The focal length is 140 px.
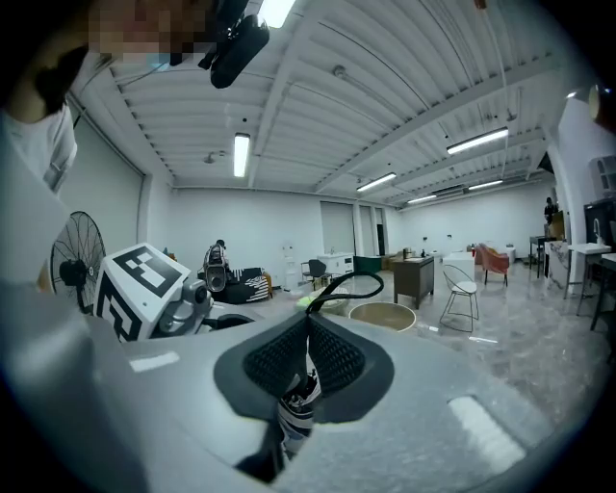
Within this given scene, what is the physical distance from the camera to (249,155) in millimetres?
2339

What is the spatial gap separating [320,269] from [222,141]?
3000 millimetres

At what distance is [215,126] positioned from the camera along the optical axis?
1557 millimetres

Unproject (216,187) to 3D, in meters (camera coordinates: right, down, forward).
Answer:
(-2.236, -1.339, 3.105)

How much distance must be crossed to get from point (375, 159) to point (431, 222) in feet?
12.001

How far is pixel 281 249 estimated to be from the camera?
3.826 metres

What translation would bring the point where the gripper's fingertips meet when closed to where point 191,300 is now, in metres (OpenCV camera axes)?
(-0.105, 0.004, 0.006)

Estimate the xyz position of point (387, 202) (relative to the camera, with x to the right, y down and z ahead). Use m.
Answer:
(2.994, -1.467, 4.944)

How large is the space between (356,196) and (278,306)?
4081 mm

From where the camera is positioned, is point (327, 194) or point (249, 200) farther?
point (327, 194)

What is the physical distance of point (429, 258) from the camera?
203.4cm

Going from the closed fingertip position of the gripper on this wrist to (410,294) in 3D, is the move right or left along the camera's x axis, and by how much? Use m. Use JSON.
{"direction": "right", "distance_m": 1.621}

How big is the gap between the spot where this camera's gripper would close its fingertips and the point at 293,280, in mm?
3520

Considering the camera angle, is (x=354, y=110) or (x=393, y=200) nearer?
(x=354, y=110)

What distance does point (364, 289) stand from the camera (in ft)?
10.339

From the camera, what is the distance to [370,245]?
497.7 cm

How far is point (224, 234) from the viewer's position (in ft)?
10.864

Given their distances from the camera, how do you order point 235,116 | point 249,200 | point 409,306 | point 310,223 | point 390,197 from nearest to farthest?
point 235,116, point 409,306, point 249,200, point 310,223, point 390,197

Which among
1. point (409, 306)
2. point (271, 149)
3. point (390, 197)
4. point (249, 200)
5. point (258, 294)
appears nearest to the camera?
point (409, 306)

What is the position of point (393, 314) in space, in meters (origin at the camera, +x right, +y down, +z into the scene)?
(0.875, 0.740, 1.268)

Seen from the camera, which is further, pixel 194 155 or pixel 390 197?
pixel 390 197

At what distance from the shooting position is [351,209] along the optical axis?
5045 millimetres

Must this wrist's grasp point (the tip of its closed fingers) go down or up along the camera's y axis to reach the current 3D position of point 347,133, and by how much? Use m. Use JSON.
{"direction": "up", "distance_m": 1.810}

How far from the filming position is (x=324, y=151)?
2506 millimetres

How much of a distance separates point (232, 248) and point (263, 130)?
8.932 feet

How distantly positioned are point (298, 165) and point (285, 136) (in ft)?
3.129

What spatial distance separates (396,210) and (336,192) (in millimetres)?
2820
